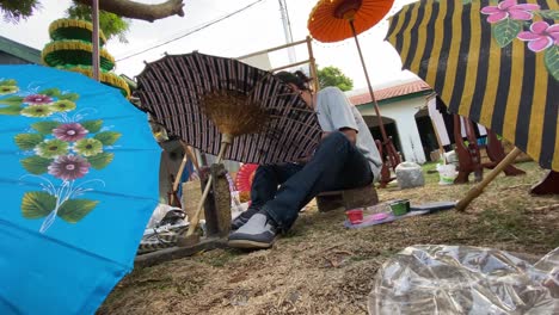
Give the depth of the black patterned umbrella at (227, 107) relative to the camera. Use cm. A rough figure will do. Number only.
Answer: 236
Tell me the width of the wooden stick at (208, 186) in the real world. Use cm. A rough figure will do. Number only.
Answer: 3
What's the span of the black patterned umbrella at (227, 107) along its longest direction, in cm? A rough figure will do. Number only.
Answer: 100
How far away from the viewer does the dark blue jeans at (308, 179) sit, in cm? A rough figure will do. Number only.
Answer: 213
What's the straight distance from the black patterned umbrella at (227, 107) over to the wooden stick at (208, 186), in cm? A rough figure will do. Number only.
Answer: 42
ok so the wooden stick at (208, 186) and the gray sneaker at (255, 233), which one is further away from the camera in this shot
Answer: wooden stick
